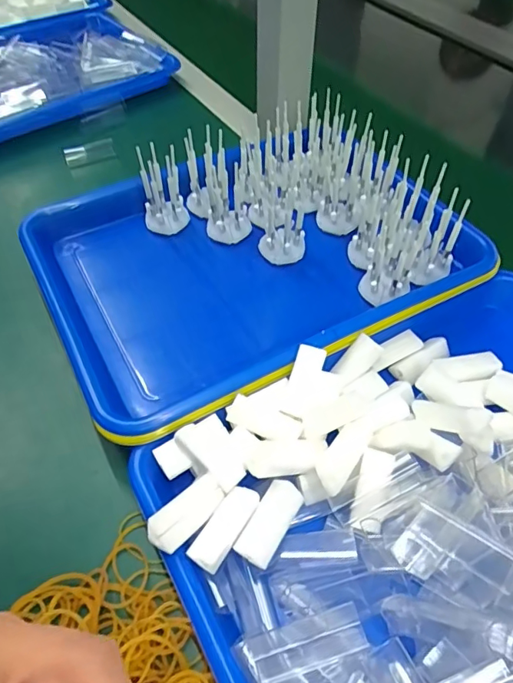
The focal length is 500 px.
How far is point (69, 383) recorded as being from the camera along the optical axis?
1.221ft

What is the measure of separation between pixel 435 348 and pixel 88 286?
27.3 centimetres

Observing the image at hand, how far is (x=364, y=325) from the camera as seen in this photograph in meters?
0.348

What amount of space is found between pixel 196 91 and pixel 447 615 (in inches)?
26.72

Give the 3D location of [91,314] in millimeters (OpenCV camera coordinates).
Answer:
(-127, -21, 385)

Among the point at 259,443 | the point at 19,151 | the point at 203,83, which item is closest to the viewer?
the point at 259,443

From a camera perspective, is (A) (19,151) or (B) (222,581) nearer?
(B) (222,581)

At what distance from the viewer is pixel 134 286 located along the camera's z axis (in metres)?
0.418

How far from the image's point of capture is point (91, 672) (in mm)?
152

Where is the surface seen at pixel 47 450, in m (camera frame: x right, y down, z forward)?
(-0.142, 0.074, 0.341)

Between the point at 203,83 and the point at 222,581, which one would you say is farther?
the point at 203,83

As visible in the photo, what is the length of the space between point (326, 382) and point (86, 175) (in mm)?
398

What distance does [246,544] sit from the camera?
273 millimetres

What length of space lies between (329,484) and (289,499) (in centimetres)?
2.6

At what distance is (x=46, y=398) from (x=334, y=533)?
0.749ft

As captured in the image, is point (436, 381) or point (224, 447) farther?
point (436, 381)

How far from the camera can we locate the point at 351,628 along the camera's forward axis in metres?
0.255

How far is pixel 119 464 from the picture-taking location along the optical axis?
1.087 ft

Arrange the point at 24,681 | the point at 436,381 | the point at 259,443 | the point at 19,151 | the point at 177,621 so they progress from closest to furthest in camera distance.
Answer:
the point at 24,681, the point at 177,621, the point at 259,443, the point at 436,381, the point at 19,151

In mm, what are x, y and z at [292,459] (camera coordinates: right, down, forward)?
(21, 68, 290)

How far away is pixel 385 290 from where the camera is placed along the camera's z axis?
39.5 centimetres

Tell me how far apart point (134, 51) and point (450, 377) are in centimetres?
59.1

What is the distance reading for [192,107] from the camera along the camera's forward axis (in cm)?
66.5
